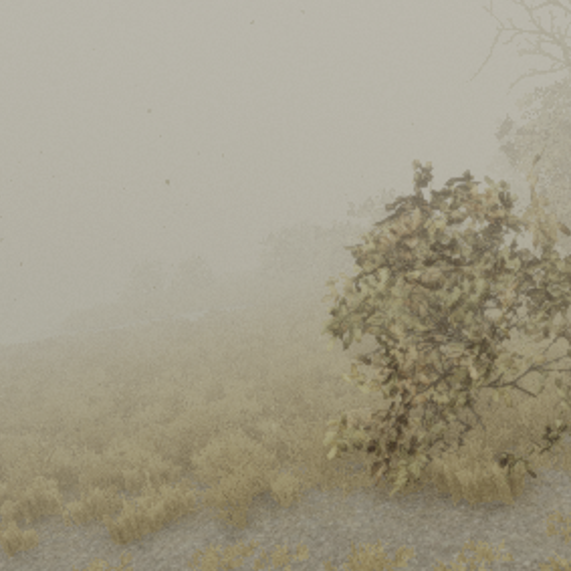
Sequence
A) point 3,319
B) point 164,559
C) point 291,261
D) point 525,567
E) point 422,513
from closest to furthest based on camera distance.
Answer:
point 525,567 < point 422,513 < point 164,559 < point 291,261 < point 3,319

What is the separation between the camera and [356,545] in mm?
5955

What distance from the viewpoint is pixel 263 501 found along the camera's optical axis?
7.46 meters

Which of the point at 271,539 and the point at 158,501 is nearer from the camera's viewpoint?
the point at 271,539

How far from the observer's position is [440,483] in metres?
6.57

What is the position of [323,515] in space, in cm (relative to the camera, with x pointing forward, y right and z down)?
(672, 43, 239)

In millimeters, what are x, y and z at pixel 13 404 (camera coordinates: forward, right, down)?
(16071, -6276, 2800)

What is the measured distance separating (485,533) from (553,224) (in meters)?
3.00

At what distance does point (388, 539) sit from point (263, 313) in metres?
14.9

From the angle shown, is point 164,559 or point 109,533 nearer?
point 164,559

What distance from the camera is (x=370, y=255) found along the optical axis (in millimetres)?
7187

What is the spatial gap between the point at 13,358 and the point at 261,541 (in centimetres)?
1935

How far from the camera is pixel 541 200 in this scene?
6.22m

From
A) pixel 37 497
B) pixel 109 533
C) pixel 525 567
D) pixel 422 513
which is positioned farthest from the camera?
pixel 37 497

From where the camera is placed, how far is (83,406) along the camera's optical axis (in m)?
13.1

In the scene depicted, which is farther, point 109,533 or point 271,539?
point 109,533

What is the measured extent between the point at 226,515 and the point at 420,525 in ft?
6.92

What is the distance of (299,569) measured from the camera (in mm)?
5790

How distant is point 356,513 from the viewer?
6.59 meters

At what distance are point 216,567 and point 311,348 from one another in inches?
383
